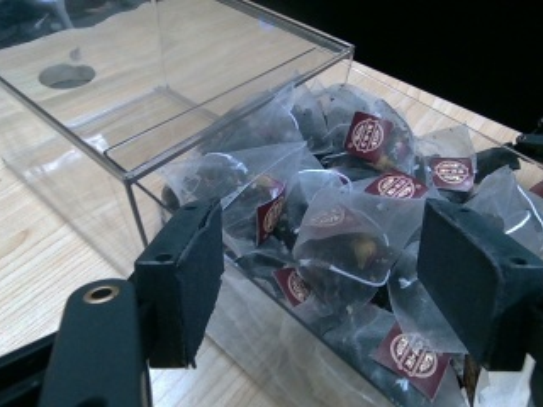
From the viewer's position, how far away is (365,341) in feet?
0.40

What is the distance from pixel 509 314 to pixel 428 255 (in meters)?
0.03

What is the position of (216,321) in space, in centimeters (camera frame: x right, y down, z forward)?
(-2.6, 5.6, 17.7)

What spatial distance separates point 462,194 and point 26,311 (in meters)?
0.24

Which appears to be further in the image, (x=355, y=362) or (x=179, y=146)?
(x=179, y=146)

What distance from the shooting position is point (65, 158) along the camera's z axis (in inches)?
6.45

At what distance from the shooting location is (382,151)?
17.5cm

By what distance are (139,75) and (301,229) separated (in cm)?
27.5

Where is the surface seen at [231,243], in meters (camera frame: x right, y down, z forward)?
(-0.014, 0.014, 0.130)

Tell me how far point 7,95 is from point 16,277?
0.362ft

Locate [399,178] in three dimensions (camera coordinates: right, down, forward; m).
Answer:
(0.055, -0.011, 0.155)

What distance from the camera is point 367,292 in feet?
0.42

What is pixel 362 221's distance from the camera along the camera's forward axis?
5.13 inches

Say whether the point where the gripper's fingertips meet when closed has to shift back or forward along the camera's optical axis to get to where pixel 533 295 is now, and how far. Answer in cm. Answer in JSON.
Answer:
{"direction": "back", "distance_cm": 4.7}

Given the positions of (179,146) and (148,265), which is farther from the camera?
(179,146)

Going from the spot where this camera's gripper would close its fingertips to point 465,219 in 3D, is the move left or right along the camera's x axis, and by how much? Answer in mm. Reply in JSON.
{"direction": "right", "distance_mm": 31}

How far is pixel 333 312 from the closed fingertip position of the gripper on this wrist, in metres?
0.04

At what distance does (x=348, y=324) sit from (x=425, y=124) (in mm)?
133

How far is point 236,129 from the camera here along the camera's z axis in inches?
6.35

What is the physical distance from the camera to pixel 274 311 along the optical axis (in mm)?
120

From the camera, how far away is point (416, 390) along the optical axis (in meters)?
0.11

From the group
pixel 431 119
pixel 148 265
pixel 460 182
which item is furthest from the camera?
pixel 431 119

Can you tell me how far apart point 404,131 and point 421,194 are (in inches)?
1.86

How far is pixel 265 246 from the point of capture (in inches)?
5.53

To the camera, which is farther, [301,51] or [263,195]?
[301,51]

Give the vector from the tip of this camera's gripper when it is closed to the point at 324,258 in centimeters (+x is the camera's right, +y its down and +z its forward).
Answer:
(0.3, 1.0, 0.6)

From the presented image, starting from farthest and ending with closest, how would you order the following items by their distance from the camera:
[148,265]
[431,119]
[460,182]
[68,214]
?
[68,214], [431,119], [460,182], [148,265]
